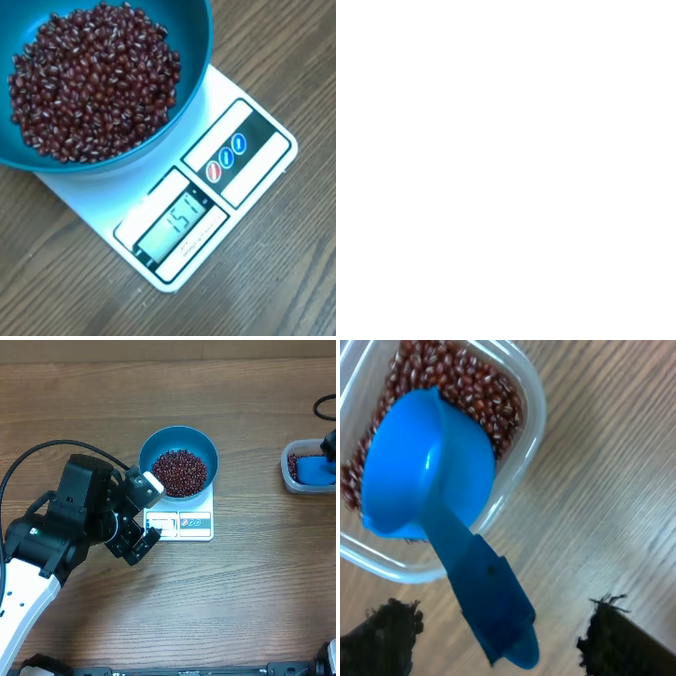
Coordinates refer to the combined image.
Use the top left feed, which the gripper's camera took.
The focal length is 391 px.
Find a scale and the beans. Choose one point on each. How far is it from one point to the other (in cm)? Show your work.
Scale: pixel (258, 149), depth ≈ 29.1 cm
Beans: pixel (97, 81), depth ≈ 25.6 cm
Gap in the image plane ≈ 12.0 cm
Depth gap = 29.1 − 25.6 = 3.5 cm
Total distance = √(gap in the image plane² + depth gap²) = √(12.0² + 3.5²) = 12.5 cm
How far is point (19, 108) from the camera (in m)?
0.270
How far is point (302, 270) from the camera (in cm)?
29.0
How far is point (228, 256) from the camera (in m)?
0.293
